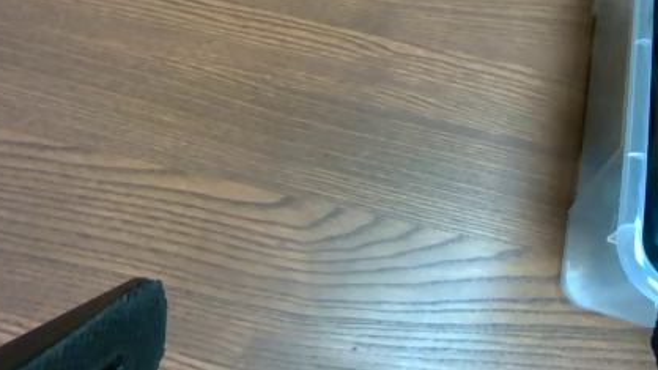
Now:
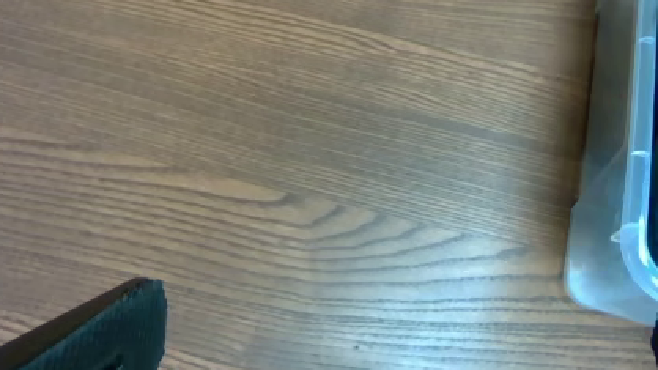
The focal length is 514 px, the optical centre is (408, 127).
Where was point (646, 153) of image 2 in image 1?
[642, 155]
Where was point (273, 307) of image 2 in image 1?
[271, 309]
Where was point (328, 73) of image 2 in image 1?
[326, 75]
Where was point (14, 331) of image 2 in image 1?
[12, 333]
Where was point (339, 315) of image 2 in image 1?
[337, 317]
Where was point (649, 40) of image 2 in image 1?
[645, 42]
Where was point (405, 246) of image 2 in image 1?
[403, 247]
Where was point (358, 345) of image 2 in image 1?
[356, 347]
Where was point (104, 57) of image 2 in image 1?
[102, 59]
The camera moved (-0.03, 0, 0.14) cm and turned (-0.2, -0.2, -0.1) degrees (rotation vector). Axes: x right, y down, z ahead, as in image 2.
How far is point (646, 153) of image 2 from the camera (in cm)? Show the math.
Same point in image 1: (642, 155)
Lens distortion: small
Corrected for the turn = (642, 155) rotated by (0.2, 0.2, 0.1) degrees = (644, 154)
Shift in x = 644 - 646 = -2 px, too small to triangulate
Depth ≈ 28.6 cm
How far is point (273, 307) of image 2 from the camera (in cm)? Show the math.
Same point in image 1: (271, 309)
Lens distortion: small
Corrected for the turn = (271, 309) rotated by (0.2, 0.2, 0.1) degrees = (273, 307)
Shift in x = 273 - 273 = 0 px, too small to triangulate
Depth ≈ 34.5 cm
